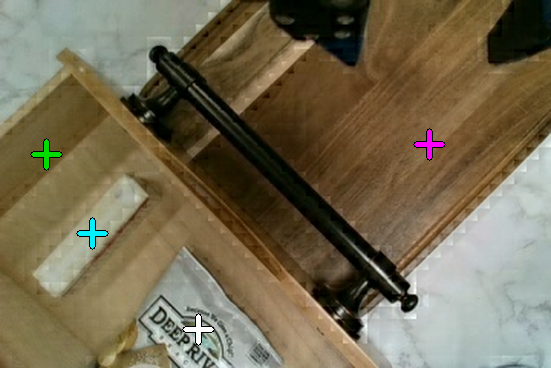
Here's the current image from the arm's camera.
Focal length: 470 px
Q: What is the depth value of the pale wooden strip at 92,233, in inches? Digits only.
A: 15.6
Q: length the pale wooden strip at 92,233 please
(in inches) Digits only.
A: 4.5
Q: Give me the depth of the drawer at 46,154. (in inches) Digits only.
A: 16.9
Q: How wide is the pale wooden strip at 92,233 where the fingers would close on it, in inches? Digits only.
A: 1.2
